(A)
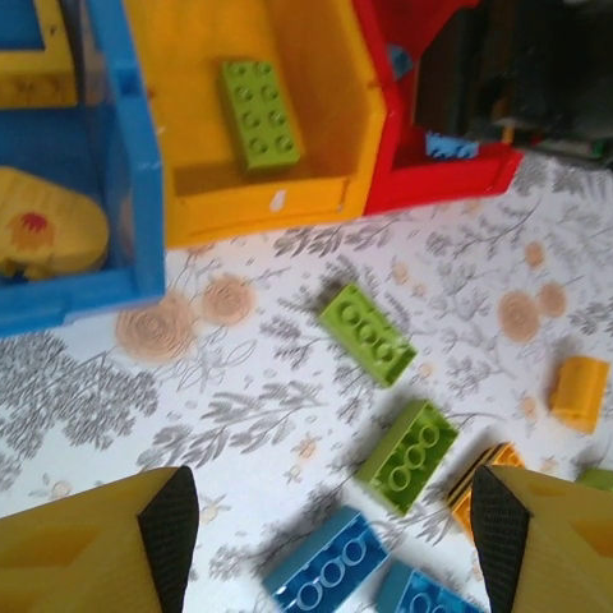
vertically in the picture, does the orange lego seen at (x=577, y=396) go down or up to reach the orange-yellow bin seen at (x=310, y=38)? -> up
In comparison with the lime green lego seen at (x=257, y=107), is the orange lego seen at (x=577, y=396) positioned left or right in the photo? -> right
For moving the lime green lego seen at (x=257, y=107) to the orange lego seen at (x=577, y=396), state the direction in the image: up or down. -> down
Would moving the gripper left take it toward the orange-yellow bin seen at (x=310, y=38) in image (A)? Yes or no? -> yes
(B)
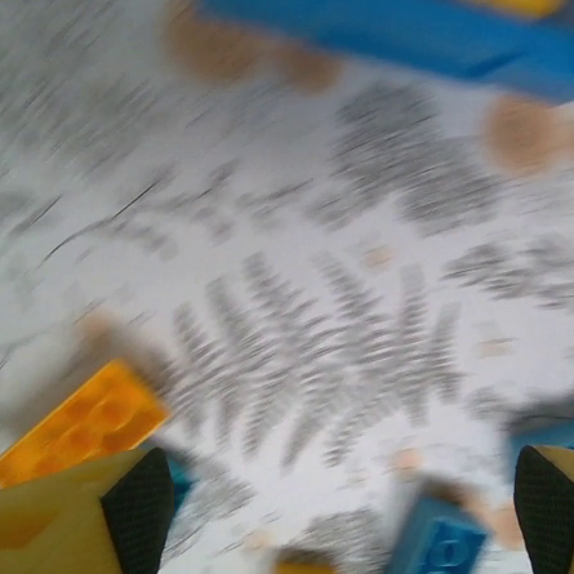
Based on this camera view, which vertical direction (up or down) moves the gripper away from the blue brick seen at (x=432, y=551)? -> up
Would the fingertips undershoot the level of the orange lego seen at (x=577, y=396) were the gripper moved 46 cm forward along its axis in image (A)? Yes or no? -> no
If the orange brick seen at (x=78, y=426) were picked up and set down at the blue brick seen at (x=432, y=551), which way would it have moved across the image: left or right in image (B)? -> right
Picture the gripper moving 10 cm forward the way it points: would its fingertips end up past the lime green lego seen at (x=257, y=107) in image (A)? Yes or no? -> no
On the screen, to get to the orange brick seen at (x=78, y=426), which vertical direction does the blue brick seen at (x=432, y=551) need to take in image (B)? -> up
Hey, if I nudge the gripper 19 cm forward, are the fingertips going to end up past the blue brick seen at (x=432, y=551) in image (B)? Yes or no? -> yes
